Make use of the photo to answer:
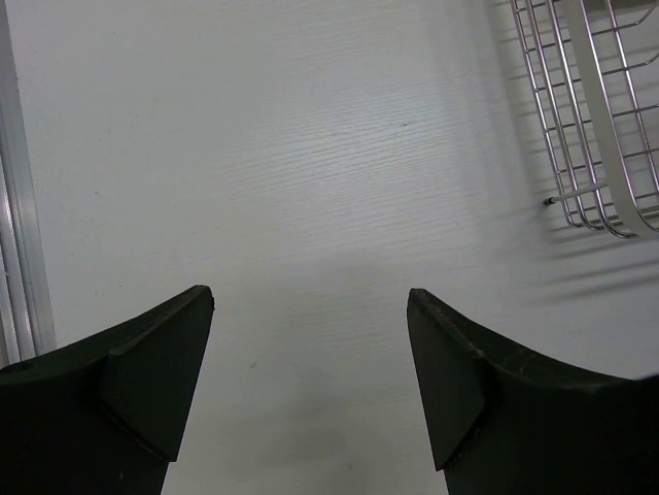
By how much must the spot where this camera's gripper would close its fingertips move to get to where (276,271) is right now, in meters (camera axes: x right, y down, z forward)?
(-0.030, -0.001, 0.165)

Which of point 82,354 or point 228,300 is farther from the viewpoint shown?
point 228,300

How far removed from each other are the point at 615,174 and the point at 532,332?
142mm

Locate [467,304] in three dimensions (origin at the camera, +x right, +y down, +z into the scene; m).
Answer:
(0.111, 0.040, 0.305)

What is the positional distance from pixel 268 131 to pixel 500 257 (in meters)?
0.20

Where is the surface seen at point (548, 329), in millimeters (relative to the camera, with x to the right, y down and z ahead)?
(170, 59, 301)

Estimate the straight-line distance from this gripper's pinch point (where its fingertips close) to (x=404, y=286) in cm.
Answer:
17.3

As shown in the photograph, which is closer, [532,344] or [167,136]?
[532,344]

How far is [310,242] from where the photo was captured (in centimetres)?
31.3

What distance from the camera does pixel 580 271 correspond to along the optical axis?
30.1 cm

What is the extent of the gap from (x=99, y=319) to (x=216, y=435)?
132 mm

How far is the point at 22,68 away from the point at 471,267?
1.312 ft

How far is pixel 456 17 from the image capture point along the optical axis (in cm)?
31.3

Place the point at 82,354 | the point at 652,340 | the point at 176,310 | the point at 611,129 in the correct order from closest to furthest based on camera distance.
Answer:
the point at 82,354 → the point at 176,310 → the point at 611,129 → the point at 652,340

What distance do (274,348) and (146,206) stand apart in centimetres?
15.2

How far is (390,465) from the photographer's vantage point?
11.97 inches

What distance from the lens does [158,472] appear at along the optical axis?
105mm

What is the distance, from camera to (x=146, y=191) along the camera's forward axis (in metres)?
0.32

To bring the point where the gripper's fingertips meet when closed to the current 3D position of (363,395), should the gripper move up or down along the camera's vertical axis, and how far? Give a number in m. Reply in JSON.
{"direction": "down", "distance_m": 0.093}

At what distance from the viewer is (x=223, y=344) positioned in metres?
0.32

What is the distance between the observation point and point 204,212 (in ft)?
1.05

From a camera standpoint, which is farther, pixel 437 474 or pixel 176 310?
pixel 437 474

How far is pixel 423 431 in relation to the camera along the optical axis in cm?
30.3

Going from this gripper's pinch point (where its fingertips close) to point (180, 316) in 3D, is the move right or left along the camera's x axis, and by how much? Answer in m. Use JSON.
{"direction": "left", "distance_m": 0.036}

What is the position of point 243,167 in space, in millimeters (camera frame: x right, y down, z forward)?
(-62, -66, 318)

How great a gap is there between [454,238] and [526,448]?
256mm

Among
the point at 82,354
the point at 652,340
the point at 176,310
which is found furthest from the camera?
the point at 652,340
